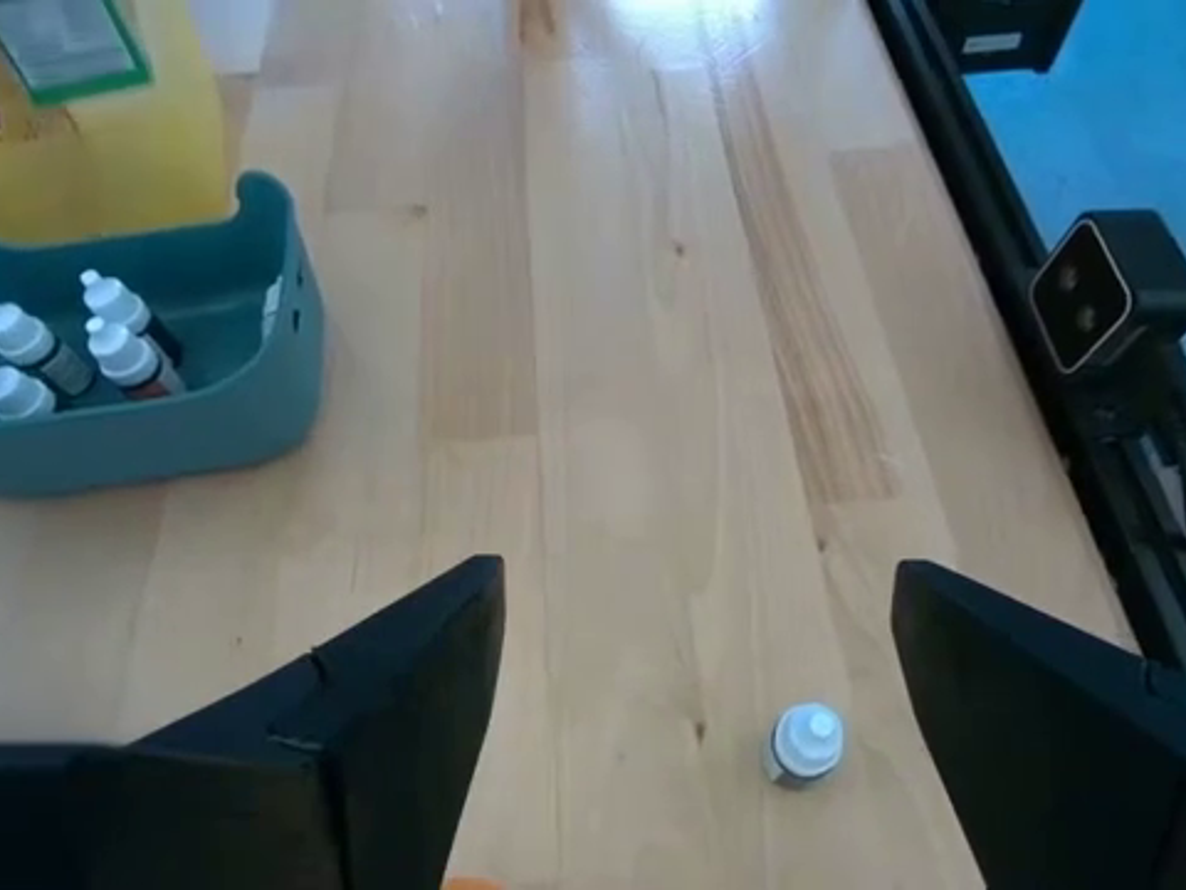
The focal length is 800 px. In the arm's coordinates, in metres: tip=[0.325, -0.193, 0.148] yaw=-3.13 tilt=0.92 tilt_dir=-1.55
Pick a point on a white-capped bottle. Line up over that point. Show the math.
White-capped bottle: pixel (8, 394)
Spot straight below the gripper: (662, 795)
Offset right in the image: about -0.223 m
Offset up in the image: about 0.121 m
Image right, in the arm's axes = (cos(yaw), sin(yaw)) = (cos(-3.13), sin(-3.13)) = (-1.000, -0.012)
Image up, in the arm's axes = (-sin(yaw), cos(yaw)) = (0.012, -1.000)
Move = offset right * image right + offset up * image up = -0.223 * (-1.000, -0.012) + 0.121 * (0.012, -1.000) = (0.224, -0.118) m
Goal = tip + move = (0.325, -0.193) + (0.224, -0.118) = (0.549, -0.311) m
Length of the move = sqrt(0.224^2 + (-0.118)^2) = 0.253 m
Already lined up (within 0.02 m)? 0.253 >= 0.02, so no
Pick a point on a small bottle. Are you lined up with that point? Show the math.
Small bottle: pixel (30, 347)
Spot straight below the gripper: (662, 795)
Offset right in the image: about -0.231 m
Offset up in the image: about 0.148 m
Image right, in the arm's axes = (cos(yaw), sin(yaw)) = (cos(-3.13), sin(-3.13)) = (-1.000, -0.012)
Image up, in the arm's axes = (-sin(yaw), cos(yaw)) = (0.012, -1.000)
Move = offset right * image right + offset up * image up = -0.231 * (-1.000, -0.012) + 0.148 * (0.012, -1.000) = (0.233, -0.145) m
Goal = tip + move = (0.325, -0.193) + (0.233, -0.145) = (0.558, -0.338) m
Length of the move = sqrt(0.233^2 + (-0.145)^2) = 0.274 m
Lined up (within 0.02 m)? 0.274 >= 0.02, so no
